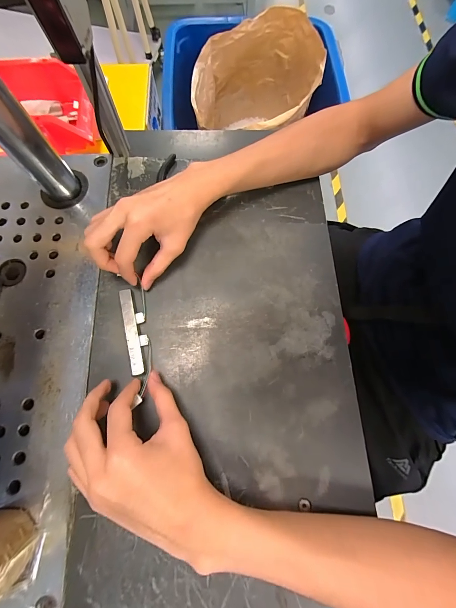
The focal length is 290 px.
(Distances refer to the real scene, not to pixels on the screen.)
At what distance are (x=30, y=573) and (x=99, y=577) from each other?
0.208 ft

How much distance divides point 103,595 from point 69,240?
36.3 cm

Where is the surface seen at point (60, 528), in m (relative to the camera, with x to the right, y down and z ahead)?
(-0.160, 0.211, 0.298)

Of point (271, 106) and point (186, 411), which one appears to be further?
point (271, 106)

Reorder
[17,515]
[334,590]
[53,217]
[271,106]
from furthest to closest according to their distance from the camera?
[271,106], [53,217], [17,515], [334,590]

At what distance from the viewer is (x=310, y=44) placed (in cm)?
66.5

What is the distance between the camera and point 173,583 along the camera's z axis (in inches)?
11.47

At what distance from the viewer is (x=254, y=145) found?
33.6 centimetres

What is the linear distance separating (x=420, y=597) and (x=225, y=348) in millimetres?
252

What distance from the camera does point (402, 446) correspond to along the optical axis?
18.33 inches

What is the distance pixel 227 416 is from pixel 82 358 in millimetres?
173

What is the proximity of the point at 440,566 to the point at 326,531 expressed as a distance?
0.297 feet

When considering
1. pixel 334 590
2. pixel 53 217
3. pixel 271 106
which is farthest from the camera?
pixel 271 106

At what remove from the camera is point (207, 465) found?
31.5cm

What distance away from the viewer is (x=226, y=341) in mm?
340

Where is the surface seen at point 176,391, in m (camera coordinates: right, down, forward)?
(-0.055, 0.092, 0.322)

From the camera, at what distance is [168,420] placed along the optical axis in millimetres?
272

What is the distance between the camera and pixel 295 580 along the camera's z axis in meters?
0.249

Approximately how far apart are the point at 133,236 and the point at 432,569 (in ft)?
1.261

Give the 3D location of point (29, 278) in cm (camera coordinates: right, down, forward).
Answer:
(-24.4, -3.4, 35.1)

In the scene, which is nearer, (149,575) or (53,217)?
(149,575)

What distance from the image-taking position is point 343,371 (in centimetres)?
33.8

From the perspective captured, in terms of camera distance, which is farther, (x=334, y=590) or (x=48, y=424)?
(x=48, y=424)
